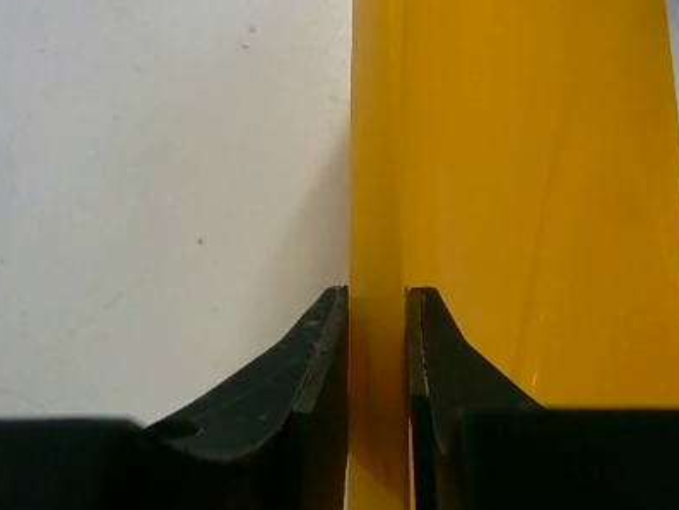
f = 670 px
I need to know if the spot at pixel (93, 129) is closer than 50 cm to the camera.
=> yes
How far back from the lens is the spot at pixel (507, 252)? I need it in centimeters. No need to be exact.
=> 28 cm
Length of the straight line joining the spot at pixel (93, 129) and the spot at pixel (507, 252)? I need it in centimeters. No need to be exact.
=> 19 cm
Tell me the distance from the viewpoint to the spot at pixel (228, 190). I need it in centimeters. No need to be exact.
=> 30 cm
